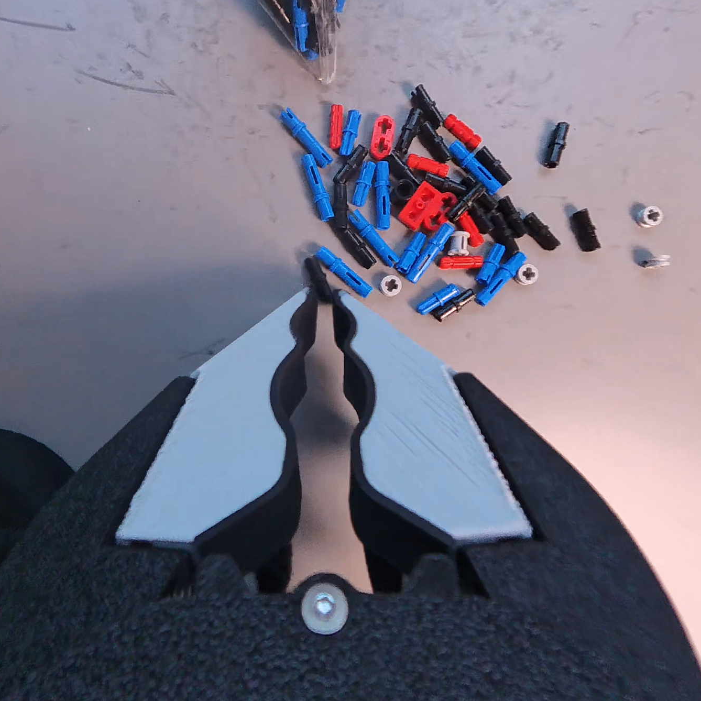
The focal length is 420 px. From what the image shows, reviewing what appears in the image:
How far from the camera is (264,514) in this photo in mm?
68

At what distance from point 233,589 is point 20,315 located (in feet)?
0.46

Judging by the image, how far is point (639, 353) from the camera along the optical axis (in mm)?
168

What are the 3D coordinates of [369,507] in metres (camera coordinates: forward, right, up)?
(0.073, 0.003, -0.026)

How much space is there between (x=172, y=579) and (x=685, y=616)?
201 millimetres

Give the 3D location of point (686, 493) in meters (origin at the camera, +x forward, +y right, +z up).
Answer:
(0.171, 0.127, -0.054)

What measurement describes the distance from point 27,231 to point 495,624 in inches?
6.90

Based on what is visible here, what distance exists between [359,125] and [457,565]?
0.483 feet

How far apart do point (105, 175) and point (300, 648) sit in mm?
159

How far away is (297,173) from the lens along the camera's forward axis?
15.2 cm

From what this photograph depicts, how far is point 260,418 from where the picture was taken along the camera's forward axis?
84 mm

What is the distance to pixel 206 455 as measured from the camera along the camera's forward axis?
7.6 centimetres

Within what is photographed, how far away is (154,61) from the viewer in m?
0.14

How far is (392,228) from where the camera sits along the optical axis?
157 millimetres

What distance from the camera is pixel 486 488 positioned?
7.3cm

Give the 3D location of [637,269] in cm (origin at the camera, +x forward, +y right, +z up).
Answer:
(16.7, 10.9, 3.2)

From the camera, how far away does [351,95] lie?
0.505 ft
